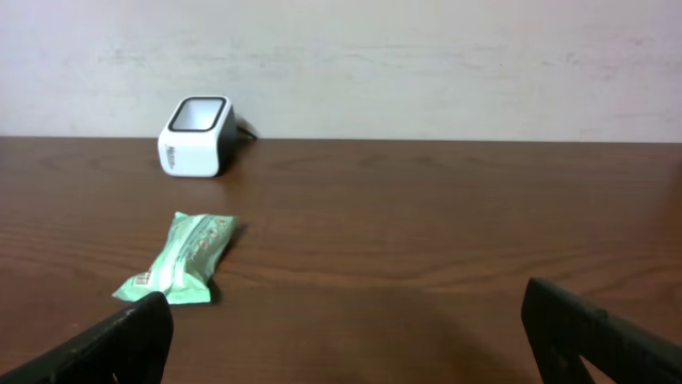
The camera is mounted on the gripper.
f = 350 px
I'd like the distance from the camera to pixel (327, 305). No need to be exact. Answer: It's 29 cm away.
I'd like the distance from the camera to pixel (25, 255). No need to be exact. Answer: It's 36 cm away.
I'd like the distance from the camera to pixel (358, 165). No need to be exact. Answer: It's 51 cm away.
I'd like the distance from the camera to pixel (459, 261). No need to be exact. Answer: It's 33 cm away.
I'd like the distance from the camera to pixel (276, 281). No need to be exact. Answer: It's 32 cm away.
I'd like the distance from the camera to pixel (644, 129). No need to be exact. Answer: It's 55 cm away.
